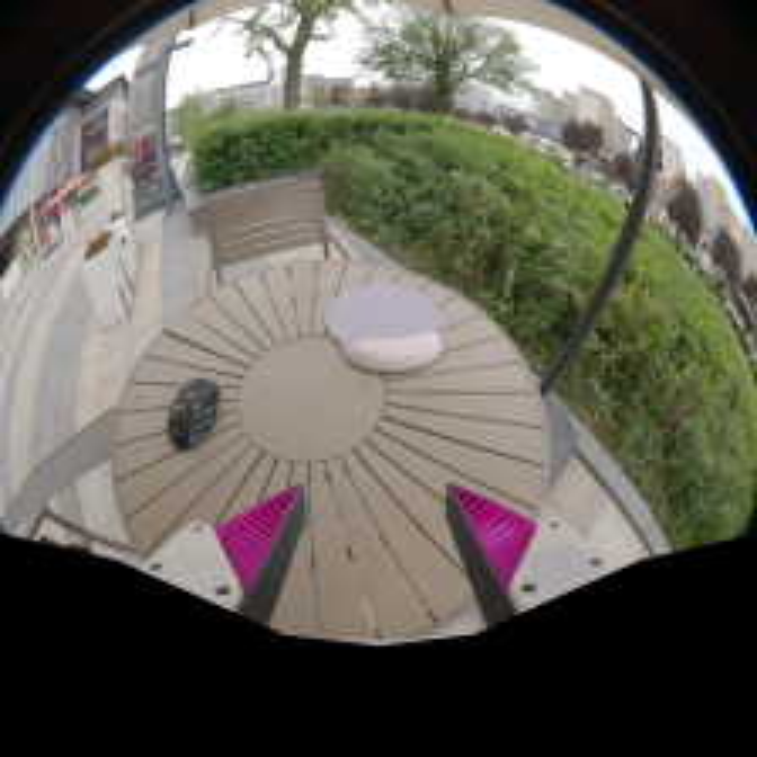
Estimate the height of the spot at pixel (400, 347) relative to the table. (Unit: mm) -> The spot at pixel (400, 347) is 24 millimetres above the table.
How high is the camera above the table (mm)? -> The lens's height over the table is 390 millimetres.
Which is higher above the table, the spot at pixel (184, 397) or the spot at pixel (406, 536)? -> Of the spot at pixel (184, 397) and the spot at pixel (406, 536), the spot at pixel (184, 397) is higher.
